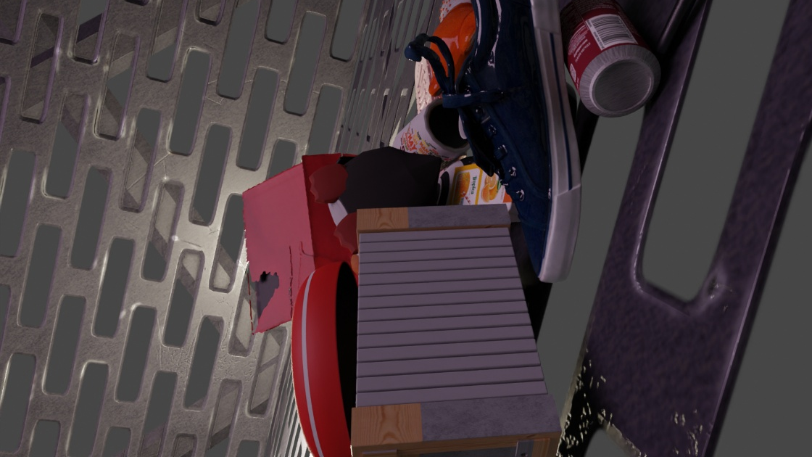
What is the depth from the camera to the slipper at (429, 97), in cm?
97.9
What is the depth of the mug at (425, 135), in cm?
85.4
